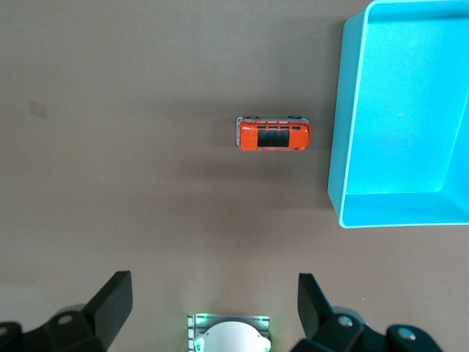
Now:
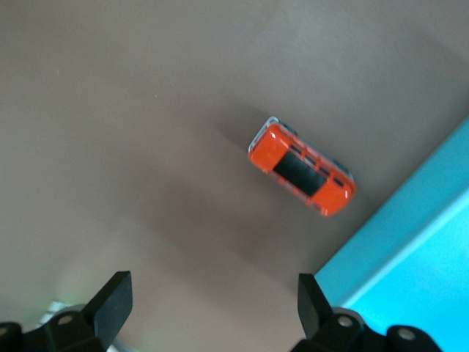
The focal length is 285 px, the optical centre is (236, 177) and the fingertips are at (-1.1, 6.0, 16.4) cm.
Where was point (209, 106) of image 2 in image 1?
[199, 136]
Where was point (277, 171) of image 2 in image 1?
[260, 145]
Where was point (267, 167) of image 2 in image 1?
[254, 147]
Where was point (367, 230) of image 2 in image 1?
[334, 140]
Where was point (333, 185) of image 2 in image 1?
[295, 131]
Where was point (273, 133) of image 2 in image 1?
[244, 126]
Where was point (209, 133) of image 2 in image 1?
[209, 150]
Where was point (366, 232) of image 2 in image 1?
[334, 142]
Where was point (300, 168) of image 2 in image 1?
[270, 135]
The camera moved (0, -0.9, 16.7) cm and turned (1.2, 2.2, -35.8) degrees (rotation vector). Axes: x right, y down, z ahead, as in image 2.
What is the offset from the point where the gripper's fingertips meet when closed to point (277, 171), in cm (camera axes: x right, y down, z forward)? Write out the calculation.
In image 1: (260, 145)
Lens distortion: small
Corrected for the turn = (260, 145) rotated by (-1.2, -2.2, 35.8) degrees = (262, 167)
Shift in x = 262 - 277 = -15 px
Pixels from centre = 262 - 236 = 26 px
Depth = (focal length * move right - pixels from centre * move ahead) / shift = (285 * 0 - 26 * 16.7) / (-15) = (0 - 434.2) / (-15) = -434.2 / (-15) = 28.9 cm
Right of the camera = (x - centre x) * depth / focal length = (277 - 236) * 28.9 / 285 = 4.2 cm
Down from the camera = (y - centre y) * depth / focal length = (171 - 177) * 28.9 / 285 = -0.6 cm
Offset = (right, down, depth) - fingertips = (4.2, -0.6, 28.9) - (-1.1, 6.0, 16.4) = (5.3, -6.6, 12.5) cm
Is that point where the fingertips would close? no
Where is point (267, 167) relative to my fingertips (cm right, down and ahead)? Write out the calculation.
In image 1: (254, 147)
Lens distortion: small, but the shift is too small to rely on once the turn is undone
Depth ≈ 29.2 cm
Right of the camera = (x - centre x) * depth / focal length = (267 - 236) * 29.2 / 285 = 3.2 cm
Down from the camera = (y - centre y) * depth / focal length = (167 - 177) * 29.2 / 285 = -1.0 cm
Offset = (right, down, depth) - fingertips = (3.2, -1.0, 29.2) - (-1.1, 6.0, 16.4) = (4.3, -7.0, 12.8) cm
Is that point where the fingertips would close? no
